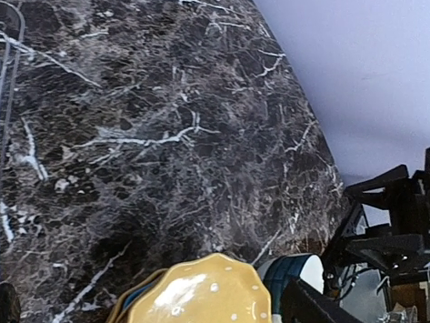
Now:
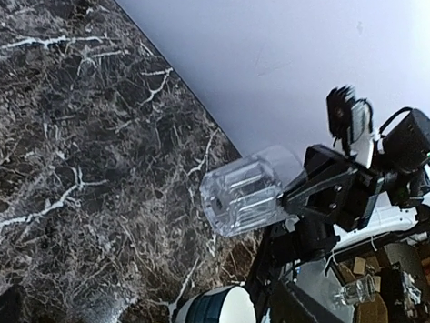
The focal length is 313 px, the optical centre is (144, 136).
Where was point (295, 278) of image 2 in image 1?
[351, 287]
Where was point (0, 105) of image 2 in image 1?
[137, 40]
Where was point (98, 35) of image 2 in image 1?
[225, 7]
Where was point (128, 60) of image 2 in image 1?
[249, 35]
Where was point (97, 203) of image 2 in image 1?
[208, 149]
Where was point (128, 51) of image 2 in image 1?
[249, 27]
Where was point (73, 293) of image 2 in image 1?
[170, 223]
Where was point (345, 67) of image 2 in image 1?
out of view
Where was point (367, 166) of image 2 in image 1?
out of view
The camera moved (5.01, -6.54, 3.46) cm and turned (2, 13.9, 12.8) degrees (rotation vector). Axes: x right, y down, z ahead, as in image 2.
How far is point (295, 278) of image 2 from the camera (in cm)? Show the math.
Same point in image 1: (351, 287)
Lens distortion: too large to triangulate
Estimated depth ~ 59.0 cm
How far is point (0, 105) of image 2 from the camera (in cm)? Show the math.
Same point in image 1: (137, 40)
Lens distortion: too large to triangulate
Estimated depth ~ 38.9 cm
